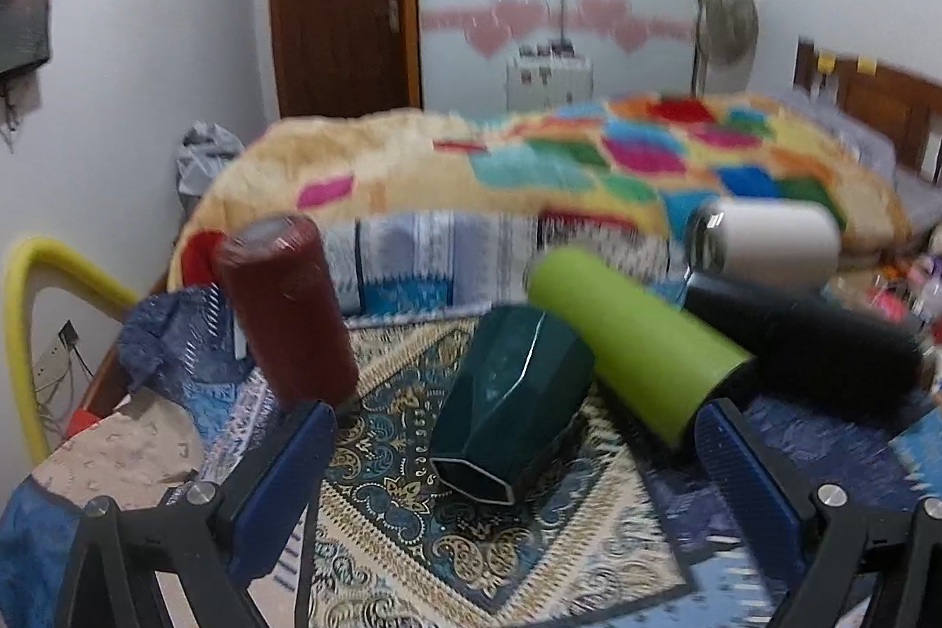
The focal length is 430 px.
Query: What distance is the dark green faceted cup @ (509, 396) from the camera at (centimeters)? Round it. Answer in JSON.
Result: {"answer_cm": 19}
Query: What width must the gripper clear to close on the dark green faceted cup @ (509, 396) (centimeters)? Round it. Answer in JSON.
Result: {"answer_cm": 6}
